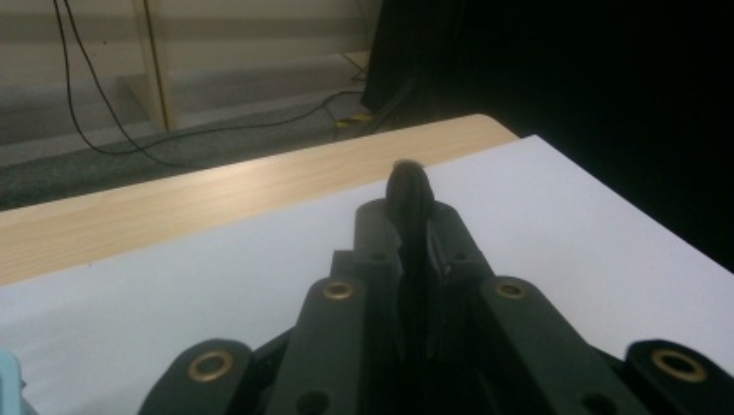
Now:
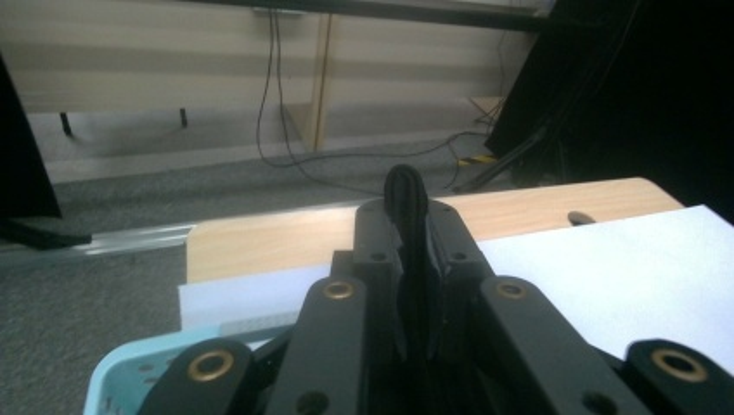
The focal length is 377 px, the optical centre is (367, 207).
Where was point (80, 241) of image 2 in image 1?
out of view
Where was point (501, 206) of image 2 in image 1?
[310, 165]
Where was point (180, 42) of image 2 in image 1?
out of view
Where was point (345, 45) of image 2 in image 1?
out of view
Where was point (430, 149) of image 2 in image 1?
[304, 114]
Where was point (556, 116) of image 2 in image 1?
[422, 64]
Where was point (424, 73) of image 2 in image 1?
[280, 29]
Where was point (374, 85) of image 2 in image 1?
[222, 46]
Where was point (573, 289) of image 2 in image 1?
hidden
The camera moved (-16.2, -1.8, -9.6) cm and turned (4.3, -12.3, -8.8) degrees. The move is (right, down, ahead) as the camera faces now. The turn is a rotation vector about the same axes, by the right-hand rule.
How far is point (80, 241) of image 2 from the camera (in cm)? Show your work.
Same point in image 1: out of view, so can't triangulate
Depth ~ 106.8 cm
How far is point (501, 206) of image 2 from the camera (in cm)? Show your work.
Same point in image 1: (310, 165)
Lens distortion: small
With the camera's turn undone = (310, 165) rotated by (-4.3, 12.3, 8.8) degrees = (396, 192)
Disparity in x = 396 - 501 = -105 px
Pixels from centre = 396 - 367 = 29 px
Depth = (focal length * move right - pixels from centre * move ahead) / disparity = (377 * (-16.2) - 29 * (-9.6)) / (-105) = (-6107.4 - (-278.4)) / (-105) = -5829 / (-105) = 55.5 cm
